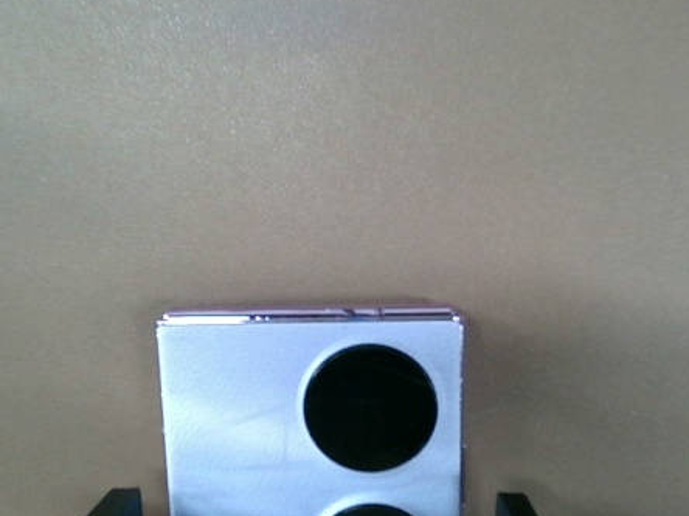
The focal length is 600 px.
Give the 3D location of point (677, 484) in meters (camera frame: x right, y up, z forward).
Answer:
(0.092, -0.062, 0.158)

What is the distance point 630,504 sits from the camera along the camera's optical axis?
159 millimetres

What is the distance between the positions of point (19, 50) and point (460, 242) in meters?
0.124

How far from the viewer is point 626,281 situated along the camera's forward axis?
155mm

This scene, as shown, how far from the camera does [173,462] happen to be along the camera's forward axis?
15.1cm

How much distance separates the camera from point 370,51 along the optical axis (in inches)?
6.08

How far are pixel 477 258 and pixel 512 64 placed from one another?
0.050 m

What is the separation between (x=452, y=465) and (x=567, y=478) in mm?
38

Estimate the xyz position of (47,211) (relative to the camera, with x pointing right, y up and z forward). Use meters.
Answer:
(-0.079, 0.012, 0.162)

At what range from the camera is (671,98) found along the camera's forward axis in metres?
0.151

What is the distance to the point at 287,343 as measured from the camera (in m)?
0.147

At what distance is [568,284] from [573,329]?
12 millimetres

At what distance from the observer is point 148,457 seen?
0.167 m

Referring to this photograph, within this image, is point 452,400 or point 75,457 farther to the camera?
point 75,457

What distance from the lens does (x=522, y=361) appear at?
159 mm

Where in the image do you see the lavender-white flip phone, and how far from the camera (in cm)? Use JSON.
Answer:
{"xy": [311, 468], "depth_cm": 14.9}

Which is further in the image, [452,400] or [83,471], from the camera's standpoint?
[83,471]
